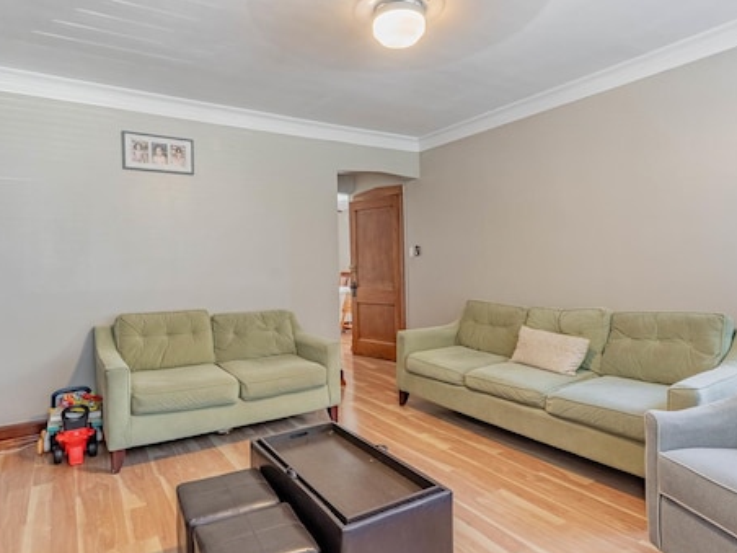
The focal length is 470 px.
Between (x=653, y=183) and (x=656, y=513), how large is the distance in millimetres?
2290

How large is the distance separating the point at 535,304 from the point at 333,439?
246 cm

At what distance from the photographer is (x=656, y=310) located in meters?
3.22

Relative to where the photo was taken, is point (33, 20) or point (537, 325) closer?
point (33, 20)

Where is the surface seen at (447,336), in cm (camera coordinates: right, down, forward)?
(69, 54, 412)

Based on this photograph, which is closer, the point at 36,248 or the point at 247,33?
the point at 247,33

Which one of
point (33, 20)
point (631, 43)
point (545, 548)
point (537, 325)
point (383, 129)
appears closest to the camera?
point (545, 548)

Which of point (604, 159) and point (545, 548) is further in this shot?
point (604, 159)

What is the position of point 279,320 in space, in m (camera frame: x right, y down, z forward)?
(-0.76, 0.38, 3.94)

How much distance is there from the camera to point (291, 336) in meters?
3.90

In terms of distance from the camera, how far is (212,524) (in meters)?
1.48

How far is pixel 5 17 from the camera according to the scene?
96.2 inches

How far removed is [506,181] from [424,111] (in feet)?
3.14

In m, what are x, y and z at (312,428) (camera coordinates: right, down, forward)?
(-0.28, 0.76, 2.30)

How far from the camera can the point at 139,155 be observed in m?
3.61

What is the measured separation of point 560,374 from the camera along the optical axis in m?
3.09

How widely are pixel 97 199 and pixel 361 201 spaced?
3.28 meters

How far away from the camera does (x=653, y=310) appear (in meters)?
3.23

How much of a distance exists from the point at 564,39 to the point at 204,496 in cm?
312

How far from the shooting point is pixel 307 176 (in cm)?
444

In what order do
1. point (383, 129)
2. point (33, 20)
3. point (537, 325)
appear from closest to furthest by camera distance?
point (33, 20)
point (537, 325)
point (383, 129)

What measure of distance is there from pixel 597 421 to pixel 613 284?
4.45 ft

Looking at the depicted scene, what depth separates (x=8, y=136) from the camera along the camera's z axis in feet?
10.3
